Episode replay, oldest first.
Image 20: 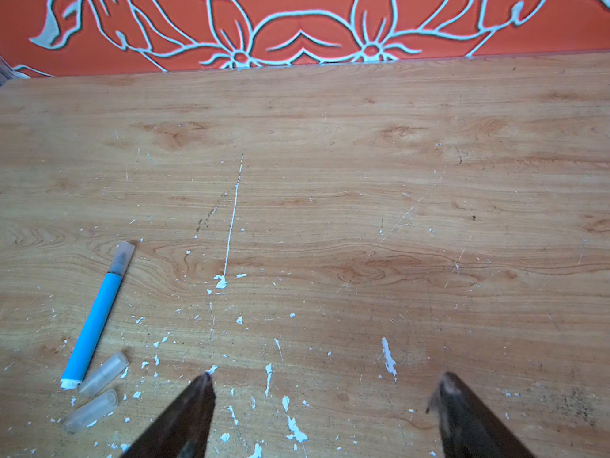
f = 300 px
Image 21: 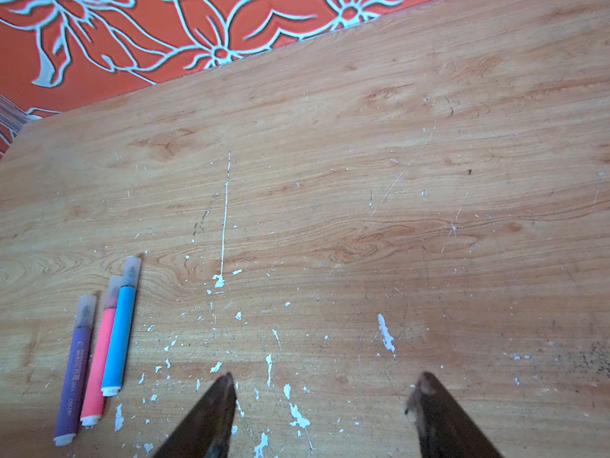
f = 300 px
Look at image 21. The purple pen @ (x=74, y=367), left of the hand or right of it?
left
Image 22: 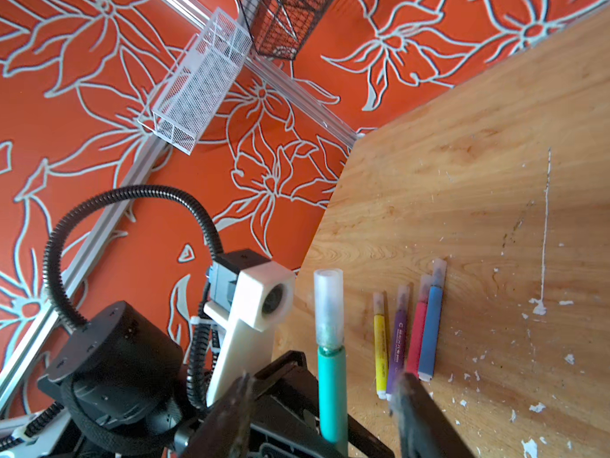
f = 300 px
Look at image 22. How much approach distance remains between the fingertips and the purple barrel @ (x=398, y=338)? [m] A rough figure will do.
0.21m
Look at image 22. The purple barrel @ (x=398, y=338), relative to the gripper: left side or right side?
right
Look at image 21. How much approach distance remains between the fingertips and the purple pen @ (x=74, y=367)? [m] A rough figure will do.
0.14m
